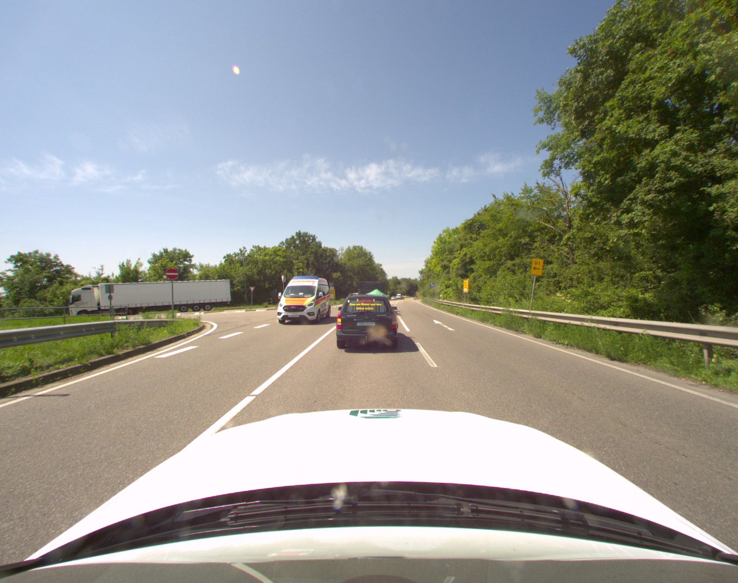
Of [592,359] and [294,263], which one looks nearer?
[592,359]

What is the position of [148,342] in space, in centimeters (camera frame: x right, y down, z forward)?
(-623, 141, 898)

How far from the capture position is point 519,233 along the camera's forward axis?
20.8 m

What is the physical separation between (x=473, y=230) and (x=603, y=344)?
29.1 metres

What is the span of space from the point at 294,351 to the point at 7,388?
489cm

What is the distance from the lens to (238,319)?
62.7 ft

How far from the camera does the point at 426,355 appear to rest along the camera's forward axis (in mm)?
7410

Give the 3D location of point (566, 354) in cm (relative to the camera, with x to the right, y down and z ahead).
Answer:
(459, 145, 734)

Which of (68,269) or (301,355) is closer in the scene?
(301,355)

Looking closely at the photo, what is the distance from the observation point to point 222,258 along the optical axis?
57.4 metres

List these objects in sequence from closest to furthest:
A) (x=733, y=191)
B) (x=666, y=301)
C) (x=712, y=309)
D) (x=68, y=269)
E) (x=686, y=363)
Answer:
(x=686, y=363) → (x=733, y=191) → (x=712, y=309) → (x=666, y=301) → (x=68, y=269)

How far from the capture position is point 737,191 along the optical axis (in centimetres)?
649

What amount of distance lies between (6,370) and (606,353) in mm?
11526

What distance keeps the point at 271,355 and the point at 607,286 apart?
13.2 m

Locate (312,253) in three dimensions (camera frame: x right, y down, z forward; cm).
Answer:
(-1199, -799, 6696)

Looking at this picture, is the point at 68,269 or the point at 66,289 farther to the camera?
the point at 68,269

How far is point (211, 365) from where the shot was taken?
671 centimetres

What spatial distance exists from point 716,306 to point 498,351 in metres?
5.00

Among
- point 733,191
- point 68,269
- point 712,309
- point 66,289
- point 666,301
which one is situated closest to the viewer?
point 733,191

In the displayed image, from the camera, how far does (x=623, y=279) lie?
491 inches

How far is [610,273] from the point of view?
12.7m

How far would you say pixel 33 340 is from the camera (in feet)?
19.8

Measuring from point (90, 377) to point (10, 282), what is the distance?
2224 inches
